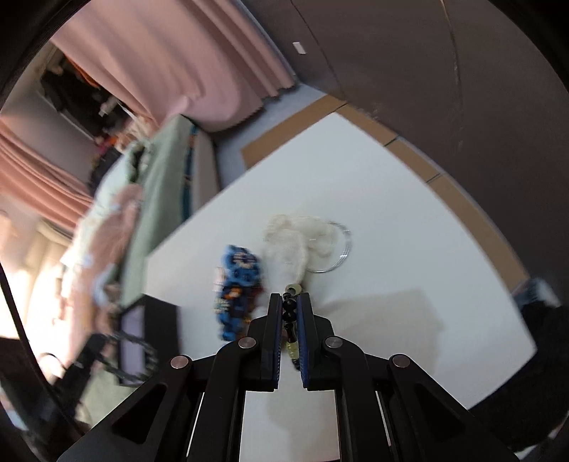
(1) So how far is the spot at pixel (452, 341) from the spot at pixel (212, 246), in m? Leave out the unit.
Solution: 0.295
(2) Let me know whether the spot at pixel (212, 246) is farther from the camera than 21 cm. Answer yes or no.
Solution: yes
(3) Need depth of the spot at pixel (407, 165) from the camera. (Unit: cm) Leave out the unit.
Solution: 67.0
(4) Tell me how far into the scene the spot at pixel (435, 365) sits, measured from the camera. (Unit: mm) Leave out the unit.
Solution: 113
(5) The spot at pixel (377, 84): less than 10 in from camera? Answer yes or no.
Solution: no
